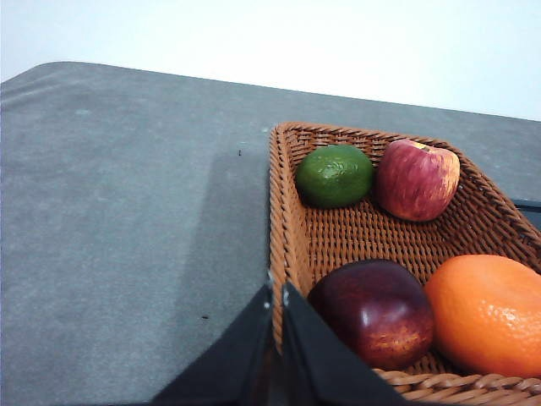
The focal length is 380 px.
1. What would you say the width of the green fruit is (cm)?
7.1 cm
2. For this image, determine the depth of the basket. I need it in cm.
32.0 cm
3. Depth to the green fruit, please. I need it in cm.
33.4 cm
